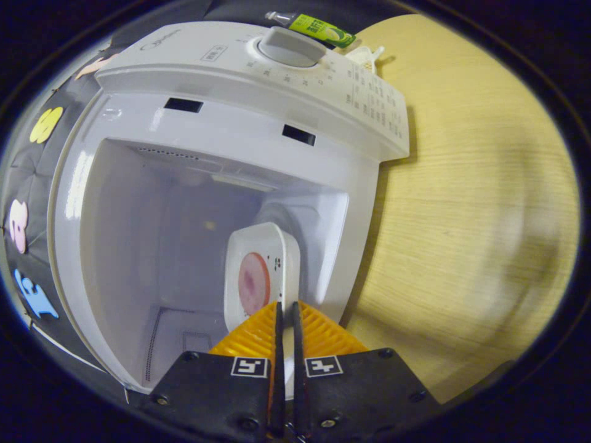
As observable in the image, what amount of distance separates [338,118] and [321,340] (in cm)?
14.0

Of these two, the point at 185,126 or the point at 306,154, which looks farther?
the point at 306,154

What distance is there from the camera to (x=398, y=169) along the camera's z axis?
0.497 ft

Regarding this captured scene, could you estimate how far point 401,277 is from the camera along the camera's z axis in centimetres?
13.2

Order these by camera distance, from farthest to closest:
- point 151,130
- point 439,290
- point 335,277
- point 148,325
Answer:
point 148,325 > point 335,277 > point 439,290 > point 151,130

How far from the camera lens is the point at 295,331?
9.7 centimetres

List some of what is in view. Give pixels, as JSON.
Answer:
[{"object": "white dish", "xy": [261, 274]}]

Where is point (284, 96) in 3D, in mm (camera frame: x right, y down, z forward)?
(-4, -73, 82)

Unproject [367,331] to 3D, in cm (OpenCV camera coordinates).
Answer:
(6.7, 11.0, 14.2)

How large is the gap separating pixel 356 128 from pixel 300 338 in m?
0.140

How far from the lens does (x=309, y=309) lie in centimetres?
12.6

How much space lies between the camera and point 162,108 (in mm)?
75

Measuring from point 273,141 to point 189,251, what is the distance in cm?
30.8

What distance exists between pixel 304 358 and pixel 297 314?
0.049 meters

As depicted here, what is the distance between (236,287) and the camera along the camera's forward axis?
23.2 centimetres

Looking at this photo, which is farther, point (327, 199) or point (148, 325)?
point (148, 325)

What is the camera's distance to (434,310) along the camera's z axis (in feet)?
0.318

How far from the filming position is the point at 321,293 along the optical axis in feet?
0.479
